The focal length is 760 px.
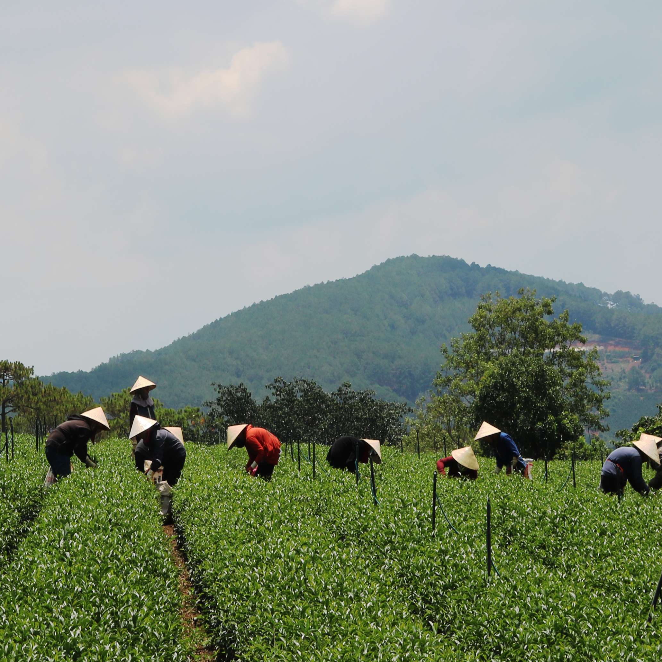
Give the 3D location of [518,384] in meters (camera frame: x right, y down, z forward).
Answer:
(8.86, 2.42, 38.70)

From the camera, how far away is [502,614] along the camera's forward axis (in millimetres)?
10466

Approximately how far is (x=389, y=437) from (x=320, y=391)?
701cm

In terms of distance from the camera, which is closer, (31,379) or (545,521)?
(545,521)

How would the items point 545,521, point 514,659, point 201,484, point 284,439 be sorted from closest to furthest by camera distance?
point 514,659 → point 545,521 → point 201,484 → point 284,439

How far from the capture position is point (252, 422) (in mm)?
60840

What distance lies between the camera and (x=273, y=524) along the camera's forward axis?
1445cm

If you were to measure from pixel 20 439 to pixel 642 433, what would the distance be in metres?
29.5

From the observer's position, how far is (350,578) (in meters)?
11.3

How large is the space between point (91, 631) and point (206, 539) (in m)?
4.47

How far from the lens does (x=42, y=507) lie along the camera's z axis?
55.4ft

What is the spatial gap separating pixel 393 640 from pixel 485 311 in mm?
57541

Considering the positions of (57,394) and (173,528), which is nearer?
(173,528)

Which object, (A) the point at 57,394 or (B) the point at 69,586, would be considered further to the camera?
(A) the point at 57,394

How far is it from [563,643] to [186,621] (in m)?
6.32

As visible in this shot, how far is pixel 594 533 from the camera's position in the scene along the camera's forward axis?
14.6m

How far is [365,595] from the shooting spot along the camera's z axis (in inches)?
423

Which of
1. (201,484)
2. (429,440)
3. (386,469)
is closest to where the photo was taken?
(201,484)

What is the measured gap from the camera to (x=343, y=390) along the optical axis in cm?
6321

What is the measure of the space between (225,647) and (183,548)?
224 inches

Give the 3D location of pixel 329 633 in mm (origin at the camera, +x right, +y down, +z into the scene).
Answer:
(-81, 3468, 9482)

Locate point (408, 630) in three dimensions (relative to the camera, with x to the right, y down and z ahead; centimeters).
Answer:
(84, 346, 967)

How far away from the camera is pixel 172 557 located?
12.7 m
